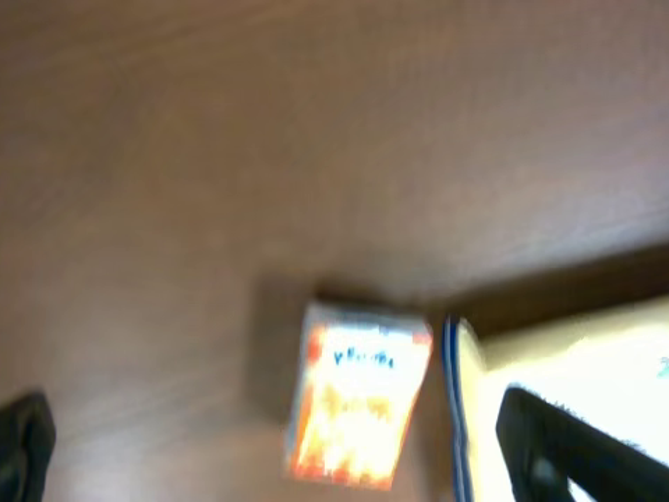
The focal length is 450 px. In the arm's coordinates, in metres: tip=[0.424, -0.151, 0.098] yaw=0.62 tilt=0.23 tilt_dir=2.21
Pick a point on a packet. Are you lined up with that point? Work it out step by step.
Packet: pixel (365, 350)
Going straight down, the gripper lands at: (277, 268)
Error right in the image ≈ 0.037 m
Error up in the image ≈ -0.026 m
Image right, in the arm's axes = (cos(yaw), sin(yaw)) = (cos(0.62), sin(0.62)) = (0.814, 0.581)
Image up, in the arm's axes = (-sin(yaw), cos(yaw)) = (-0.581, 0.814)
Move = error right × image right + error up × image up = 0.037 × (0.814, 0.581) + (-0.026) × (-0.581, 0.814) = (0.045, 0.000) m
New position = tip + move = (0.424, -0.151) + (0.045, 0.000) = (0.469, -0.151) m
Length of the move = √(0.045² + 0.000²) = 0.045 m
Lined up (within 0.02 m)? 0.045 ≥ 0.02, so no
